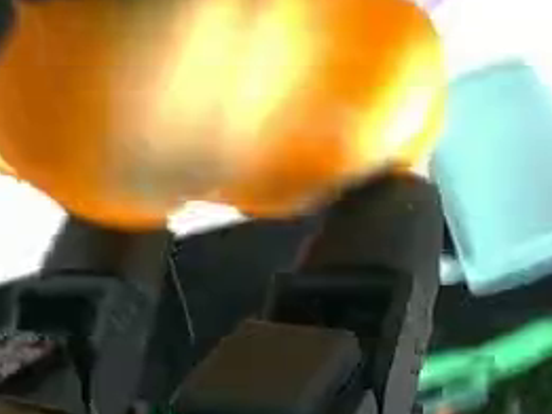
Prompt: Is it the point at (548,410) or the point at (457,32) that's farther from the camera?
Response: the point at (548,410)

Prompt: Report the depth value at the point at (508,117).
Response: about 38.6 centimeters

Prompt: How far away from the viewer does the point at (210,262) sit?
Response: about 83.4 centimeters

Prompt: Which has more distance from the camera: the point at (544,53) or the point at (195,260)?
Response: the point at (195,260)

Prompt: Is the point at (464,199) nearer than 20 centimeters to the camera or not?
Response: no

